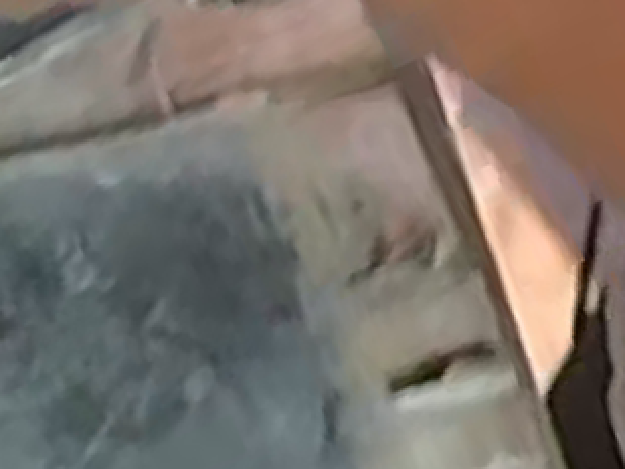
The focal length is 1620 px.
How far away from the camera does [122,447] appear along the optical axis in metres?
0.49

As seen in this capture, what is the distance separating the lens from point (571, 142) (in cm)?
30.1

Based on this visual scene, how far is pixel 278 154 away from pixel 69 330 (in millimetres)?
94

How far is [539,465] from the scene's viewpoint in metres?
0.50

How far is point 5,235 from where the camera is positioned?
20.56 inches

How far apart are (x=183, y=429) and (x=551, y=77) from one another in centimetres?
23.3

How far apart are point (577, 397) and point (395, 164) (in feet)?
0.63

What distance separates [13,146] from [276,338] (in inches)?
4.62

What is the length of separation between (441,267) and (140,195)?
0.10 m

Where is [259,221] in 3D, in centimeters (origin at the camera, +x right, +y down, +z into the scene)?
(-1.7, -0.4, 53.5)

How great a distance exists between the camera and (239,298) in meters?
0.52

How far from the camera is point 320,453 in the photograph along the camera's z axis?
1.633 ft

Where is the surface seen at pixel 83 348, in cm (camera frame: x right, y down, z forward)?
(-7.2, 3.6, 50.7)

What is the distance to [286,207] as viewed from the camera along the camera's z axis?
54.1 centimetres

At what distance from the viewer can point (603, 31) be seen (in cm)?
29.6

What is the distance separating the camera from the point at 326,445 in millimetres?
499

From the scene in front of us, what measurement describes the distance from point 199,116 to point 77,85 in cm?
4.9

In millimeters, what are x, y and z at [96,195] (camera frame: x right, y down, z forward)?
(-71, -13, 532)
